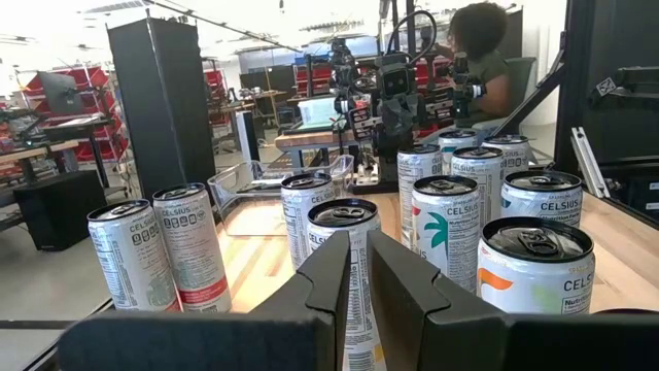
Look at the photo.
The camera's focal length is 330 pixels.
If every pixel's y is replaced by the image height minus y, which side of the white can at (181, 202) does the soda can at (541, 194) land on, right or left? Right.
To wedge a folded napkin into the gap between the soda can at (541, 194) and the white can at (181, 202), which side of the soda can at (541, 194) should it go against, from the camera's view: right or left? Left.
